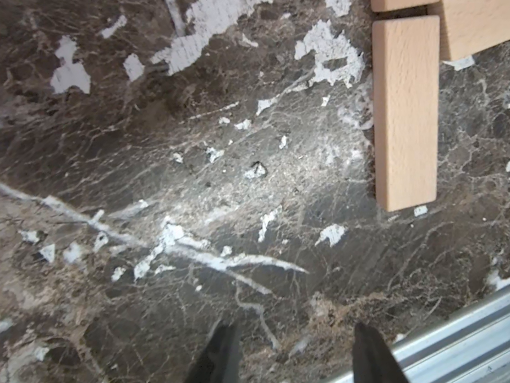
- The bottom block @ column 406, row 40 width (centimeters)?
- The true width of the bottom block @ column 406, row 40 is 3.2 cm.
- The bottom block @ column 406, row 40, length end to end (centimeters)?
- At full length, the bottom block @ column 406, row 40 measures close to 8.8 cm.
